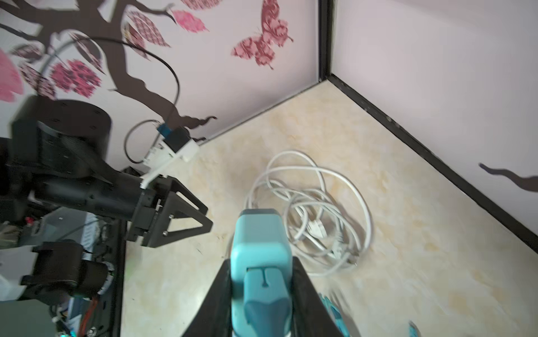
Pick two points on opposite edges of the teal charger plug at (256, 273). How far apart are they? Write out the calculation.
Physical size ≈ 2.5 cm
Opposite edges: (230, 273), (292, 273)
Size in the image = 292 - 230 = 62 px
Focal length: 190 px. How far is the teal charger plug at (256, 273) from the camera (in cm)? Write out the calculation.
Depth = focal length × physical size / size in the image = 190 × 2.5 / 62 = 7.7 cm
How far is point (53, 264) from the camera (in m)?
0.33
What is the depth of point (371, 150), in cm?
44.3
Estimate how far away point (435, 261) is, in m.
0.31
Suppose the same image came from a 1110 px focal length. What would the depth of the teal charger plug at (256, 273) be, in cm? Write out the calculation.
Depth = focal length × physical size / size in the image = 1110 × 2.5 / 62 = 44.8 cm
